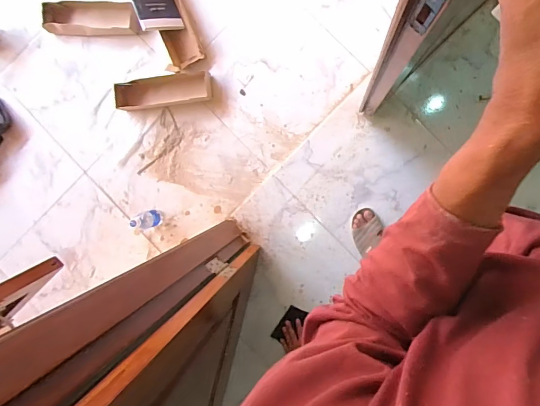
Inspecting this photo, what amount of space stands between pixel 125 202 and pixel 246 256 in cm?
56.7

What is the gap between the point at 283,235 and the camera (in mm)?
1428

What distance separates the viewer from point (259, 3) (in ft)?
4.546

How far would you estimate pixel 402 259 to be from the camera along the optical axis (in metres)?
0.282

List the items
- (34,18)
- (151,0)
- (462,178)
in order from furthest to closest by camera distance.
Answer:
(34,18)
(151,0)
(462,178)

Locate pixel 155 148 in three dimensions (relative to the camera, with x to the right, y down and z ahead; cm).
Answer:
(-41.6, -21.3, 150.9)

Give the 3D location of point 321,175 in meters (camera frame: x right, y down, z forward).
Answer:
(0.191, -0.104, 1.383)

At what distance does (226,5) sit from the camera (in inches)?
54.33

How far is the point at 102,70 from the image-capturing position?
155.4 cm

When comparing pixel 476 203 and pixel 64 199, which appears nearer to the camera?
pixel 476 203

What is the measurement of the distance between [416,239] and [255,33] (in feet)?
4.243

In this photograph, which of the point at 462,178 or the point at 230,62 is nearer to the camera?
the point at 462,178

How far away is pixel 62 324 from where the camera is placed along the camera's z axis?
67.5 centimetres

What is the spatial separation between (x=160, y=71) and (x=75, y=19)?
1.391 feet

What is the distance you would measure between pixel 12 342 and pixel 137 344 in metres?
0.196

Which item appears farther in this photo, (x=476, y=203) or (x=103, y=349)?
(x=103, y=349)

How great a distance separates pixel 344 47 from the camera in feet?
4.440

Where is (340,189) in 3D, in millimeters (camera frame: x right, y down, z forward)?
(257, -52, 1369)

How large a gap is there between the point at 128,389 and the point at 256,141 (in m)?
0.964

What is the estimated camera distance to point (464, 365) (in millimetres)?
235

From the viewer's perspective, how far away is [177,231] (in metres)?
1.543

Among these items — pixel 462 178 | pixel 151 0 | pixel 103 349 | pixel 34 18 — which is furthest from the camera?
pixel 34 18

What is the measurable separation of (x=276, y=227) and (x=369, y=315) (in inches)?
44.15
